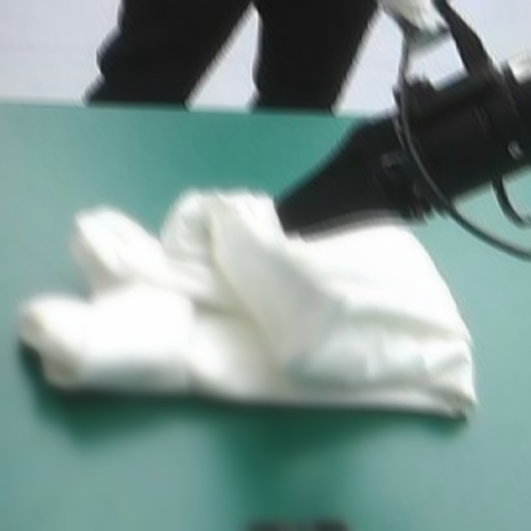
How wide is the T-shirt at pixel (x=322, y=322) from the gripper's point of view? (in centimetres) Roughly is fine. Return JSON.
{"value_cm": 14}
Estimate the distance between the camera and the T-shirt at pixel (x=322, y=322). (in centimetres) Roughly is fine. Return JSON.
{"value_cm": 57}
